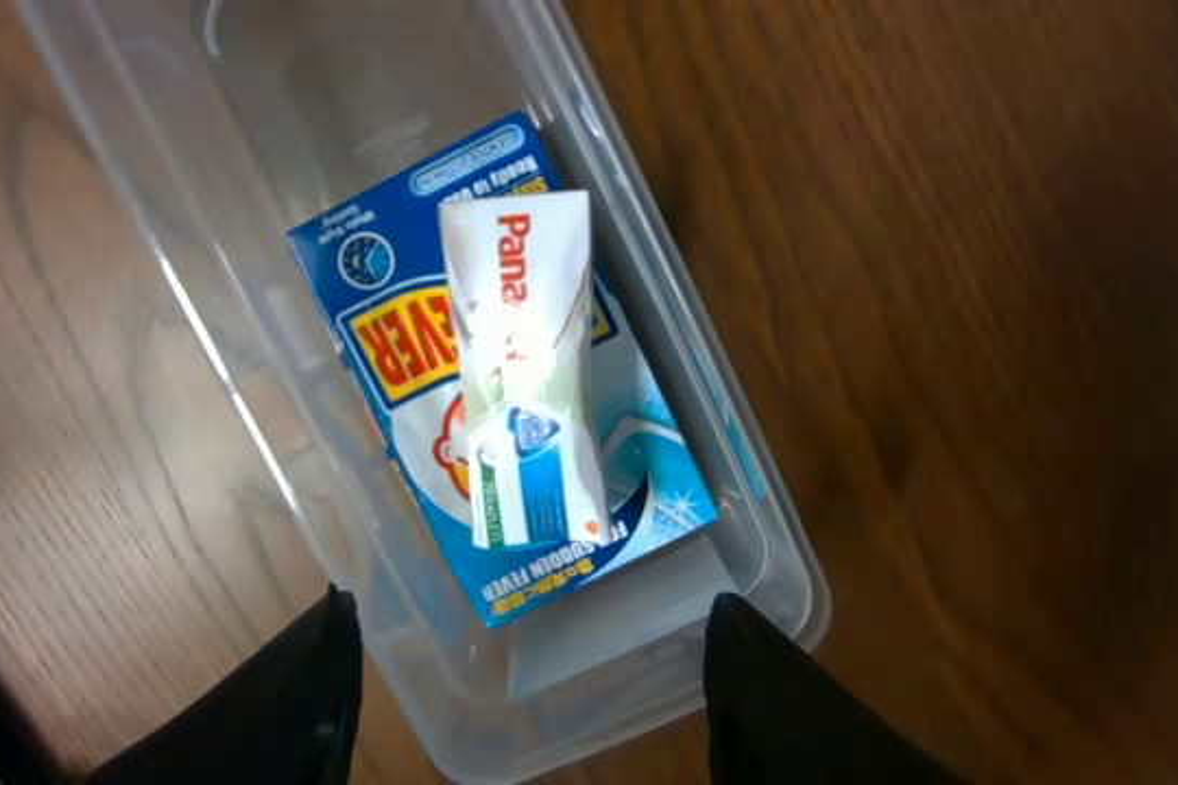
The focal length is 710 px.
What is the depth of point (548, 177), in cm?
25.8
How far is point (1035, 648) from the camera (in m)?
0.31
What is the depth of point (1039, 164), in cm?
28.2
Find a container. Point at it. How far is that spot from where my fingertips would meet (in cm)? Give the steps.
Where the fingertips would meet: pixel (531, 649), depth ~ 9.5 cm
Container: pixel (260, 105), depth ~ 28.9 cm
Forward = object depth - fingertip depth = 28.9 - 9.5 = 19.4 cm
Right of the fingertips ~ -11.2 cm
Down from the fingertips ~ -15.2 cm
Total distance = sqrt(forward**2 + right**2 + down**2) = sqrt(19.4**2 + (-11.2)**2 + (-15.2)**2) = 27.1 cm
